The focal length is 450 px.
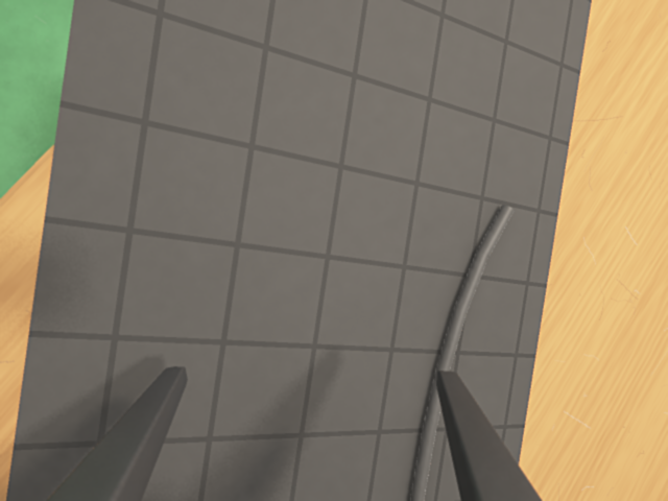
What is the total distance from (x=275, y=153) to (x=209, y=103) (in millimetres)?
29

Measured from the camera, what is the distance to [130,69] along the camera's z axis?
0.151 metres

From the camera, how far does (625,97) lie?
249mm

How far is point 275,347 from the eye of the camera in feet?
0.587

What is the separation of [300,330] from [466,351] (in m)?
0.086

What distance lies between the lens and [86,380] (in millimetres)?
153

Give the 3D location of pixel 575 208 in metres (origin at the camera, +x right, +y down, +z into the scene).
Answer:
(0.128, -0.022, 0.240)

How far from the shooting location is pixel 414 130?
0.646ft

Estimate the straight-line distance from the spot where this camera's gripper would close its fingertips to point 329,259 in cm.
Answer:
5.8

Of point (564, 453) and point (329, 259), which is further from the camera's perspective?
point (564, 453)

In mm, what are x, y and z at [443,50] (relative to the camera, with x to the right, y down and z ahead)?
(48, -88, 200)

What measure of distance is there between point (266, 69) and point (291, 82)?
0.011 meters

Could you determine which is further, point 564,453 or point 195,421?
point 564,453

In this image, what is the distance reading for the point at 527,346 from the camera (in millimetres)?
234

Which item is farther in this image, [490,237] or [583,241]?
[583,241]

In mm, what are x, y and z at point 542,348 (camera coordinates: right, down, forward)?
(110, 51, 238)

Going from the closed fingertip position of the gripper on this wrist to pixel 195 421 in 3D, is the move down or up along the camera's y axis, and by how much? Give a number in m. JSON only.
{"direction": "down", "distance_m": 0.025}

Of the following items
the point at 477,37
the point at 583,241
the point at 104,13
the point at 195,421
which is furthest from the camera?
the point at 583,241

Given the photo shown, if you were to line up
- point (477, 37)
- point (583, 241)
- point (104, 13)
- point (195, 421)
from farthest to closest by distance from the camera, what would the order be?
point (583, 241) > point (477, 37) > point (195, 421) > point (104, 13)

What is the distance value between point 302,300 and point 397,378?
0.059 m

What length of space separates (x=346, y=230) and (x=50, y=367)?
115 millimetres

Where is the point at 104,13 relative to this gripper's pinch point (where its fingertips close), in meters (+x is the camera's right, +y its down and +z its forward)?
(-0.067, -0.116, 0.008)

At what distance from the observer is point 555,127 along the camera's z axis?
230 mm

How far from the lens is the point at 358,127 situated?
186 mm

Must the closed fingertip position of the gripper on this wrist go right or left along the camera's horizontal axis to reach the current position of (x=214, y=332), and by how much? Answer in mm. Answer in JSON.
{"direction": "left", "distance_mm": 38}

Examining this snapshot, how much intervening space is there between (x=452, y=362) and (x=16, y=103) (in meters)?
0.820

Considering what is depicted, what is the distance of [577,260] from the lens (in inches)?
9.61
